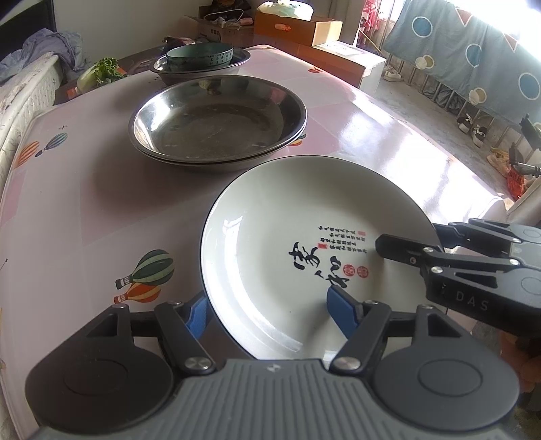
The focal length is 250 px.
Q1. Out of the spot at pixel <427, 101> and the white ceramic plate at pixel <287, 237>, which is closer in?
A1. The white ceramic plate at pixel <287, 237>

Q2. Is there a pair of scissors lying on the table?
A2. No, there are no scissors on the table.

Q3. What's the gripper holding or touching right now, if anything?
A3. The rim of a white plate

Q4. Which of the spot at pixel <113, 255> or the spot at pixel <359, 112> is the shorter distance from the camera?
A4. The spot at pixel <113, 255>

Q5. Which is closer to where the photo was taken from, the steel bowl at pixel <202, 69> or the spot at pixel <287, 51>?
A5. The steel bowl at pixel <202, 69>

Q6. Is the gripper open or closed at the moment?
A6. It's closed, with its fingers pinched together on something thin.

Q7. The table at pixel <84, 202> is how far from the camera (cm)?
A7. 20.2 cm

